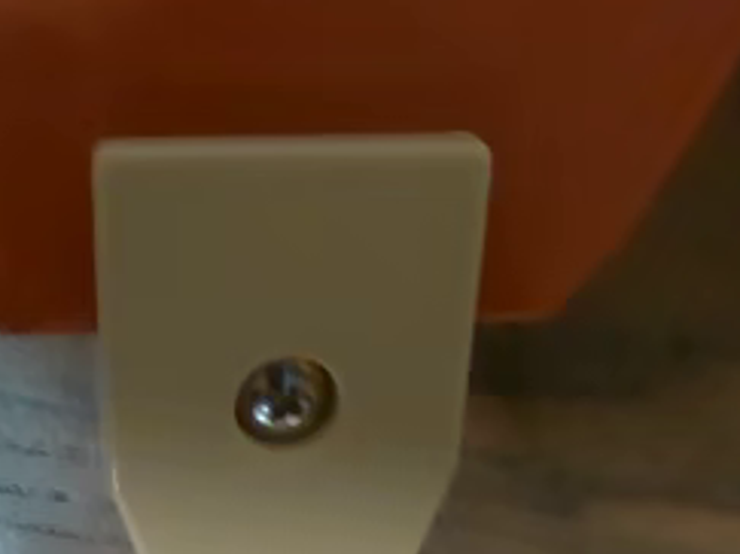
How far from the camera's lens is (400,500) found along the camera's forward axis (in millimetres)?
88

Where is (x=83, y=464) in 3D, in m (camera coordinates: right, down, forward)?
(-0.031, 0.021, 0.104)

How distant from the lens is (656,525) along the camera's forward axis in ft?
0.409

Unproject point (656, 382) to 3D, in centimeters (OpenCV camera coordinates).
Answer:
(3.2, 1.2, 11.8)

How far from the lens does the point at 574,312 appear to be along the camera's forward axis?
0.113m

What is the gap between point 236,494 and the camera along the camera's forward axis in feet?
0.276

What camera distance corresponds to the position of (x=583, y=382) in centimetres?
11.6

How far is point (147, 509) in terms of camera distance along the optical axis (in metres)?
0.083

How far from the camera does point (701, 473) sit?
12.4cm

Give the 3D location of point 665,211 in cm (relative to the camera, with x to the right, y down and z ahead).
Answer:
(3.1, -0.7, 11.2)

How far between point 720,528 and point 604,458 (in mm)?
20

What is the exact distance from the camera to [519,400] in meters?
0.115

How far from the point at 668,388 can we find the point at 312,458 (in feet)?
0.171

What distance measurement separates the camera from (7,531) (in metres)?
0.104

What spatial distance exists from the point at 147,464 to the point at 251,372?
0.040 ft
